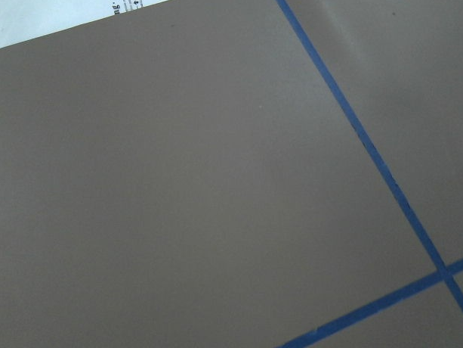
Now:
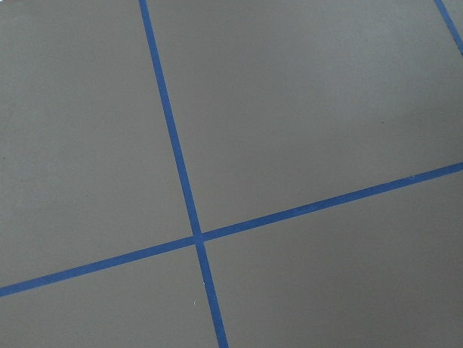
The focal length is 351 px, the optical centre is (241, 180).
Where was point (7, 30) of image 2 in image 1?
out of view
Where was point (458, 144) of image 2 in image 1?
[372, 272]
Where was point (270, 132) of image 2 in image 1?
[110, 289]
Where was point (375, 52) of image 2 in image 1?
[253, 152]
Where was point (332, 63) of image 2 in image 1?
[196, 173]
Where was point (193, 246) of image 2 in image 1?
out of view
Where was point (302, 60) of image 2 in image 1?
[155, 172]
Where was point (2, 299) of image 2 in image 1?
out of view
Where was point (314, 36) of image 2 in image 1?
[171, 137]
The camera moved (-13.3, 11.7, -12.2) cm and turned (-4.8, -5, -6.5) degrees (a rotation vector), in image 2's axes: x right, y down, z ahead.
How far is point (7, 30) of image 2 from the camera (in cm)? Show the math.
In image 1: out of view, so can't triangulate
Depth ≈ 48.9 cm
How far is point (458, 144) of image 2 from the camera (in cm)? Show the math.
In image 1: (372, 272)
Lens distortion: small
Without the rotation = (372, 272) rotated by (4.8, 5, 6.5) degrees = (395, 260)
Parallax in y = 260 - 144 = 116 px
Pixels from centre = 260 - 180 = 80 px
Depth = (focal length * move down - pixels from centre * move ahead) / parallax = (351 * 11.7 - 80 * (-12.2)) / 116 = (4106.7 - (-976)) / 116 = 5082.7 / 116 = 43.8 cm
